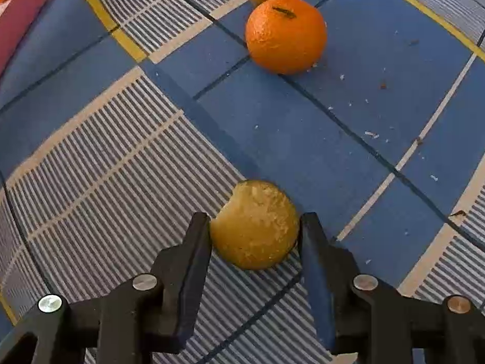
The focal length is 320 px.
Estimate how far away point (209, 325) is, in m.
0.12
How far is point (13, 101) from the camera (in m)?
0.15
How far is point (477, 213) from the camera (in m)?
0.13
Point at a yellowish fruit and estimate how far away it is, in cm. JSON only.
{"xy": [255, 224], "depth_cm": 11.1}
